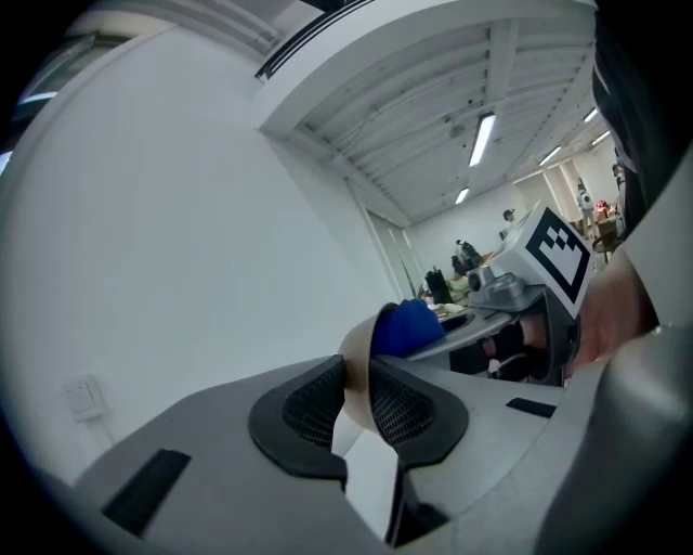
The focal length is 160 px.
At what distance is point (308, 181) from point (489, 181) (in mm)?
6020

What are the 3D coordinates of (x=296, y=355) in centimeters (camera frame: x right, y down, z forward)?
(-19.6, 29.1, 54.9)

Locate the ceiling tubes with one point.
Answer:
(481, 137)

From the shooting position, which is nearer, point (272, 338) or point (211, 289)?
point (211, 289)

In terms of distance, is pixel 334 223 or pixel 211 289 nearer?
pixel 211 289

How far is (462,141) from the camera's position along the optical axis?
1.83m

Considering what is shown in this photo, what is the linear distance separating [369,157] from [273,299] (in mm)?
2104

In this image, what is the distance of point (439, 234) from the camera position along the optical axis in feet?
16.31

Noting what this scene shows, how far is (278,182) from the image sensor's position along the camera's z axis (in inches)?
31.07

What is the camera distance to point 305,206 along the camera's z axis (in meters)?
0.93

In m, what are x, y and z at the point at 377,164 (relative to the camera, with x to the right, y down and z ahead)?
(0.382, -1.551, 2.001)

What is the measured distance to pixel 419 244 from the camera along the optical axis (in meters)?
5.20

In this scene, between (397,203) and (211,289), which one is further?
(397,203)

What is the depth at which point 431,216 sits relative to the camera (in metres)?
5.01

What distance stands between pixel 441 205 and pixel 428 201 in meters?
0.90

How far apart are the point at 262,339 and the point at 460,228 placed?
239.43 inches

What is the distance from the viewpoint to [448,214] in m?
4.83

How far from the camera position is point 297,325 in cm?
60.4
